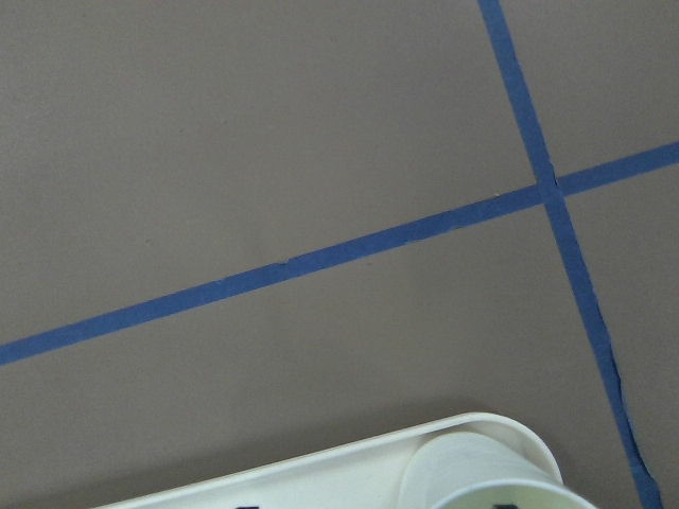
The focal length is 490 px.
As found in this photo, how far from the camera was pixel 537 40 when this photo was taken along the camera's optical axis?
242 mm

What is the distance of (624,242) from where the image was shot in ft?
0.774

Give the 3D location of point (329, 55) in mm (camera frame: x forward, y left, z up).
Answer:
(247, 5, 101)

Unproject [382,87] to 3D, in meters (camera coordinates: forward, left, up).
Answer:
(0.245, -0.021, 0.085)

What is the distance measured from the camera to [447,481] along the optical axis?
0.175 metres

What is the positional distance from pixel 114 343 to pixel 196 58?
15.0 centimetres

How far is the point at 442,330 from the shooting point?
0.239 meters

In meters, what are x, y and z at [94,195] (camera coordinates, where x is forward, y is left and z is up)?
(0.251, 0.125, 0.031)

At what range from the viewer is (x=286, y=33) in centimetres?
24.9

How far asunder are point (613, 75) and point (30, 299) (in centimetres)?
31.1

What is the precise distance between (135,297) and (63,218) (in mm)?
55

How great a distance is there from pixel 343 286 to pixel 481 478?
110 mm

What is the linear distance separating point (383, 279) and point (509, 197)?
73mm

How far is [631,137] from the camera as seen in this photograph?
238mm

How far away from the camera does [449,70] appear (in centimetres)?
24.4

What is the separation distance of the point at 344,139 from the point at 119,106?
0.383 ft

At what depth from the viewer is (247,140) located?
0.248m

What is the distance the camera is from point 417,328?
0.785 ft
